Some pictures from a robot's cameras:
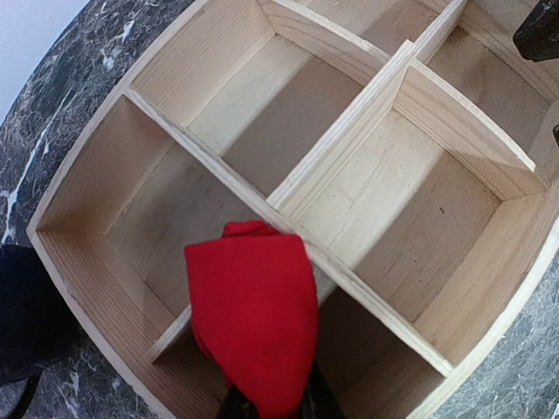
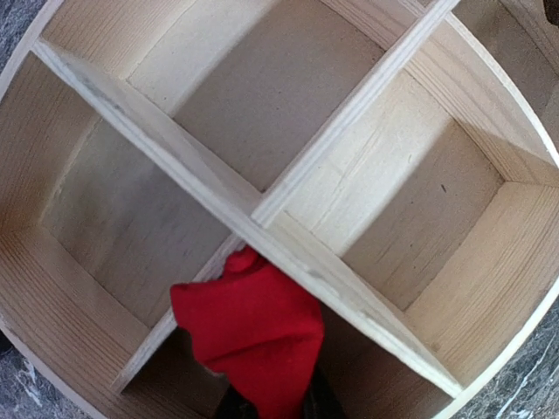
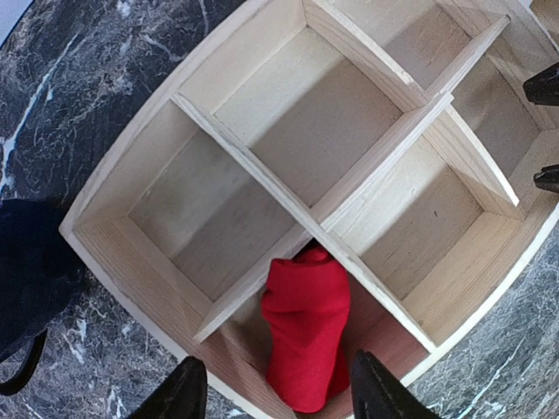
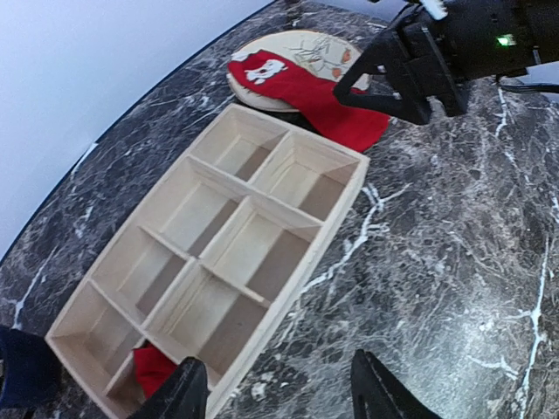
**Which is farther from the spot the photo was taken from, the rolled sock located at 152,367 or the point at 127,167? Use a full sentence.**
When the rolled sock located at 152,367 and the point at 127,167 are compared by camera distance, the farther is the point at 127,167.

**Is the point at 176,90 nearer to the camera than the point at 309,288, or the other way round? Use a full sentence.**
In the depth comparison of the point at 309,288 and the point at 176,90, the closer one is the point at 309,288.

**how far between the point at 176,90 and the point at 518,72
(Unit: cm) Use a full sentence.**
The straight-line distance between the point at 176,90 and the point at 518,72 is 42.6 cm.

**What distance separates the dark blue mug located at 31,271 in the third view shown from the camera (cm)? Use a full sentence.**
Judging by eye, the dark blue mug located at 31,271 in the third view shown is 11.6 cm from the camera.

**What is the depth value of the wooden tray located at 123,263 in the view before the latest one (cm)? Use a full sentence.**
The wooden tray located at 123,263 in the view before the latest one lies at roughly 12.5 cm from the camera.

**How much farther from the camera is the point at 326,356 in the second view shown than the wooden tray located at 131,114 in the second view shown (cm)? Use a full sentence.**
The difference in camera distance, the point at 326,356 in the second view shown minus the wooden tray located at 131,114 in the second view shown, is 5.6 cm.

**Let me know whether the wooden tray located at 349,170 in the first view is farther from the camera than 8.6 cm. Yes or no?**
yes

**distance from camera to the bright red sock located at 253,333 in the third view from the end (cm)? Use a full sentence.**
The camera's distance to the bright red sock located at 253,333 in the third view from the end comes out to 6.5 cm.

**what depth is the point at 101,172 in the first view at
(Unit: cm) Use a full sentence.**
Relative to the camera, the point at 101,172 in the first view sits at a depth of 11.8 cm.

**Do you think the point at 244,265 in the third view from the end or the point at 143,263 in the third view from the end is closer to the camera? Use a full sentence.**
Depth-wise, of the point at 244,265 in the third view from the end and the point at 143,263 in the third view from the end, the nearer is the point at 244,265 in the third view from the end.

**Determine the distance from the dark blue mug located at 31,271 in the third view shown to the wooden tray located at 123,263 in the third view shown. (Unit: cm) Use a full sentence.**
A straight line from the dark blue mug located at 31,271 in the third view shown to the wooden tray located at 123,263 in the third view shown would be 5.6 cm long.

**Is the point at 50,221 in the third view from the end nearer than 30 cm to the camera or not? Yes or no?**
yes

